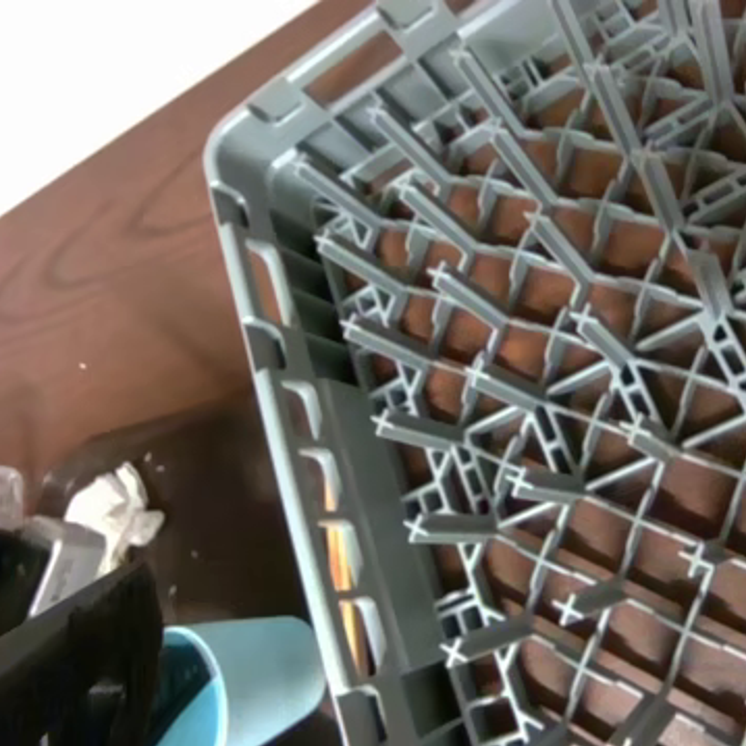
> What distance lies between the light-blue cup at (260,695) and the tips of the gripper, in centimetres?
28.2
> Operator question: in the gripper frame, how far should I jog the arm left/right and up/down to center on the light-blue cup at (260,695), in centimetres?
left: 10.3, down: 20.8
